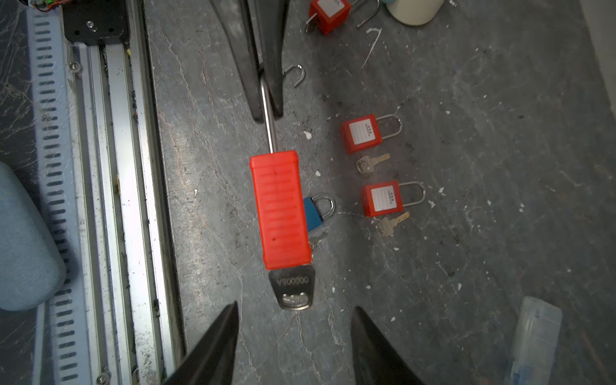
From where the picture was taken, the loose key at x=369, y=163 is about 30.2 cm away.
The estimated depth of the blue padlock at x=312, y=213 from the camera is 27.6 cm.
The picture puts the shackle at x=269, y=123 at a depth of 9.9 cm.
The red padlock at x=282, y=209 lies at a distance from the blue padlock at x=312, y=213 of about 18.8 cm.
